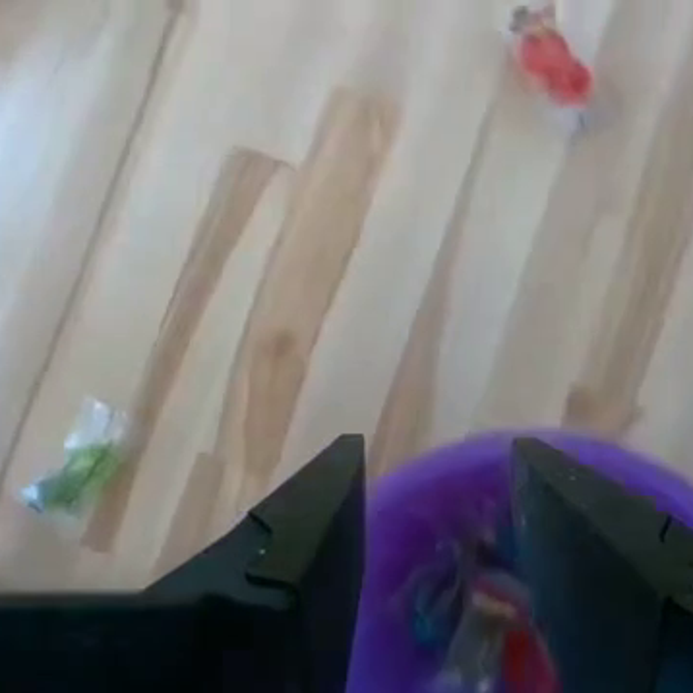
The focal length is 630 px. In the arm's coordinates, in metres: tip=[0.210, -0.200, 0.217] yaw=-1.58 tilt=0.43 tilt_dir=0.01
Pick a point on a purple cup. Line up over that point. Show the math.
Purple cup: pixel (426, 486)
Spot straight below the gripper: (408, 423)
Error right in the picture ~ 0.002 m
Error up in the picture ~ -0.016 m
Picture right, in the arm's axes = (cos(yaw), sin(yaw)) = (cos(-1.58), sin(-1.58)) = (-0.009, -1.000)
Picture up, in the arm's axes = (-sin(yaw), cos(yaw)) = (1.000, -0.009)
Move = error right * picture right + error up * picture up = 0.002 * (-0.009, -1.000) + (-0.016) * (1.000, -0.009) = (-0.016, -0.002) m
Target = tip + move = (0.210, -0.200) + (-0.016, -0.002) = (0.194, -0.202) m
Length of the move = sqrt((-0.016)**2 + (-0.002)**2) = 0.016 m
Lined up to begin with (within 0.02 m)? 0.016 < 0.02, so yes
